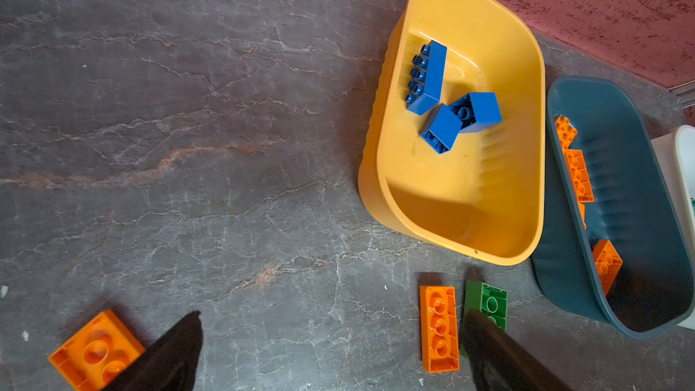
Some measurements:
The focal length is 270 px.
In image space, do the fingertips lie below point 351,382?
no
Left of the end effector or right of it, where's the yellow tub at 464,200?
right
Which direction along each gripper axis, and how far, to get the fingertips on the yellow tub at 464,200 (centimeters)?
right by 14.6 cm; down by 6.3 cm; forward by 18.1 cm
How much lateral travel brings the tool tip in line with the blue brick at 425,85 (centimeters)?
right by 9.5 cm
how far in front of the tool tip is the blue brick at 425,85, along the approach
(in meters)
0.206 m
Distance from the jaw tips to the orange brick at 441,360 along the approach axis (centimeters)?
7.7 cm
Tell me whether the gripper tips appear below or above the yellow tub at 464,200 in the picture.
below
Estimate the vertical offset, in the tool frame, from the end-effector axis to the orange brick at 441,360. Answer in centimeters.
down by 15.3 cm
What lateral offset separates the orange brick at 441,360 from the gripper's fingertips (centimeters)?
right by 9.7 cm
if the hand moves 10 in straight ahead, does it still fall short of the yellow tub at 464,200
no
